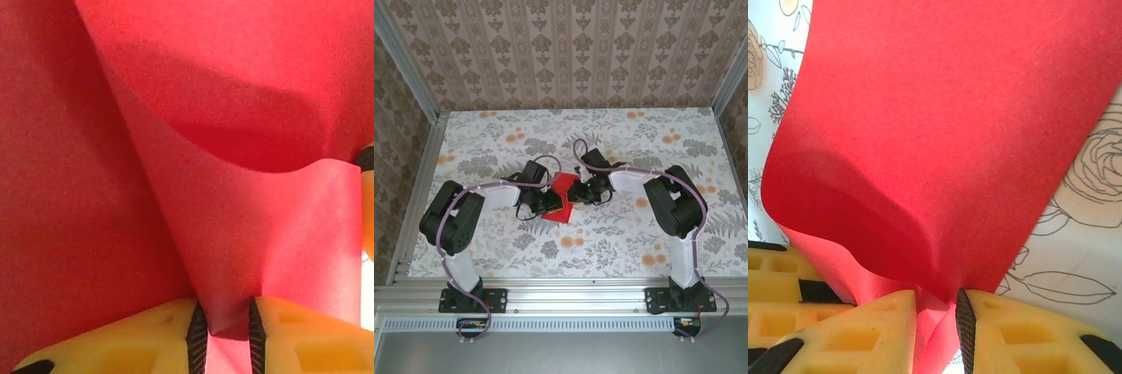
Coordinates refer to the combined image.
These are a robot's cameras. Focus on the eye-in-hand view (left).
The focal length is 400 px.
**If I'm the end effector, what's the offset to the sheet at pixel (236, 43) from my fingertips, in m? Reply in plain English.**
Estimate: 0.002 m to the right, 0.060 m up and 0.010 m forward.

